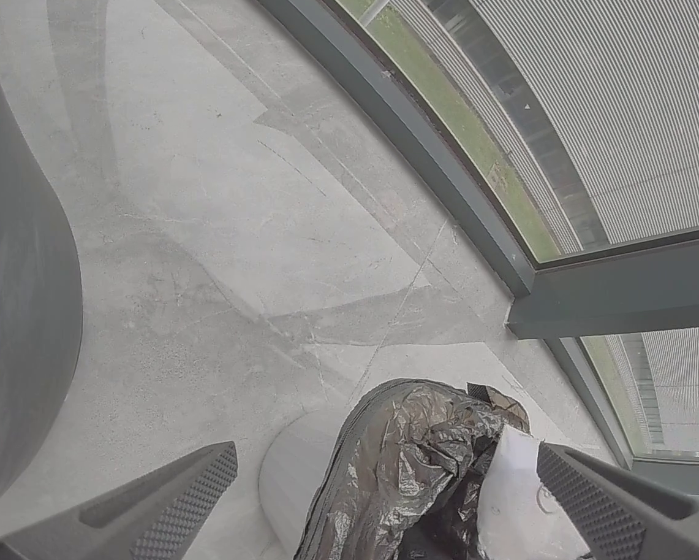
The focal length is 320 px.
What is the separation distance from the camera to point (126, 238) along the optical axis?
297 millimetres

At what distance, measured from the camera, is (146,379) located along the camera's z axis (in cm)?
29.2

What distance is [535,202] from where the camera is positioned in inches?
21.82

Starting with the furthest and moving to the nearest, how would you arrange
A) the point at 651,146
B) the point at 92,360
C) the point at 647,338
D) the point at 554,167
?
1. the point at 647,338
2. the point at 554,167
3. the point at 651,146
4. the point at 92,360

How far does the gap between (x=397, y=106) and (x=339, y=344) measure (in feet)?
1.284

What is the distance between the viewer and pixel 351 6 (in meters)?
0.432

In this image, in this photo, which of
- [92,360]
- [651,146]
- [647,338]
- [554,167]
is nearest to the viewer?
[92,360]

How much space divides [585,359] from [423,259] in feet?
2.244

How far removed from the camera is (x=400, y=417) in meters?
0.186

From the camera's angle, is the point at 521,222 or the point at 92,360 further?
the point at 521,222

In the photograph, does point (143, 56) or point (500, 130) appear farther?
point (500, 130)

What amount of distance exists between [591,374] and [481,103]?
0.872 metres

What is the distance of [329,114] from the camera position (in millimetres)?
460

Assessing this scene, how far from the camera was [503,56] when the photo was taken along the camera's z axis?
384mm

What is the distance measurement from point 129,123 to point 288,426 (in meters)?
0.401

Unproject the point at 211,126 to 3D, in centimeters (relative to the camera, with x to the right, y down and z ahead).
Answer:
(-17.2, -18.8, 35.8)

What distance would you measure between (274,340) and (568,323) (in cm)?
54.7

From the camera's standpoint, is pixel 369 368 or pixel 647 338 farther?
pixel 647 338

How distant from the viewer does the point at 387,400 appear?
0.646 feet

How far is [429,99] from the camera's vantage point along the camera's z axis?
0.510 m

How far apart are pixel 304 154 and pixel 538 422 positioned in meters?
0.812

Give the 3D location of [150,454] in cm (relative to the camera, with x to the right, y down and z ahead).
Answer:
(-21.3, 17.9, 27.8)

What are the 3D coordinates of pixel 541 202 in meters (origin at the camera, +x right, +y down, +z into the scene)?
(0.373, -0.155, 0.547)
